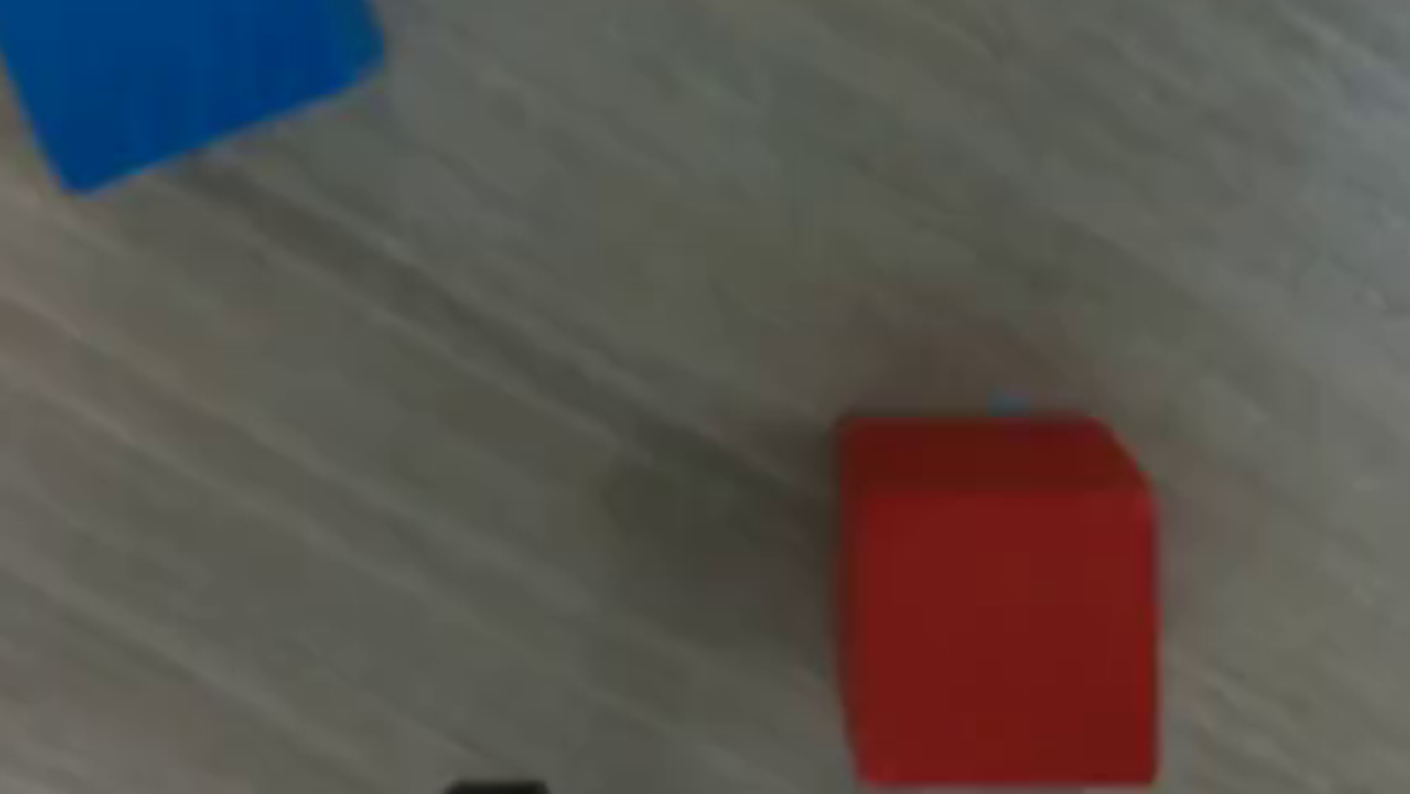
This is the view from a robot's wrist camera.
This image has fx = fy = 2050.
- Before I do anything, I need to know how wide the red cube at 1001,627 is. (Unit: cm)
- 2.6 centimeters
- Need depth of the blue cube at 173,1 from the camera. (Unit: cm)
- 16.3 centimeters
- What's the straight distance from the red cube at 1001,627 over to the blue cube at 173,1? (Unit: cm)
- 8.4 centimeters
